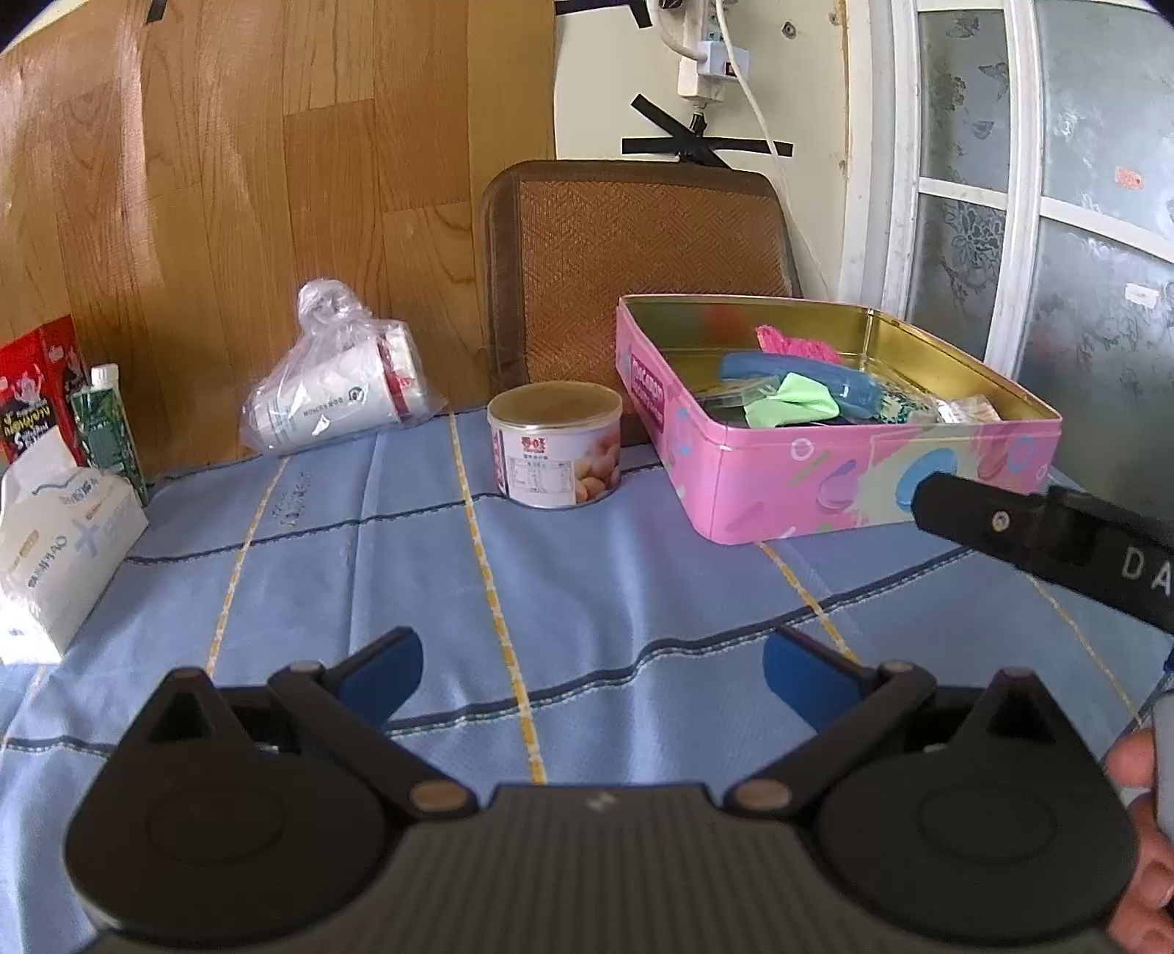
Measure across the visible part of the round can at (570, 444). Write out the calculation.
Physical span ≈ 7.5 cm
Edge pixels: (492, 444), (619, 444)
Span in pixels = 619 - 492 = 127 px
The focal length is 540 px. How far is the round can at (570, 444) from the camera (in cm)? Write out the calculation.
Depth = focal length · physical span / span in pixels = 540 · 7.5 / 127 = 31.9 cm
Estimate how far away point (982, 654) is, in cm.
21.2
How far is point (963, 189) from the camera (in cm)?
46.9
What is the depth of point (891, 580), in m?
0.259
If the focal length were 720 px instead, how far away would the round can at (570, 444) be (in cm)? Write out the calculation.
Depth = focal length · physical span / span in pixels = 720 · 7.5 / 127 = 42.5 cm
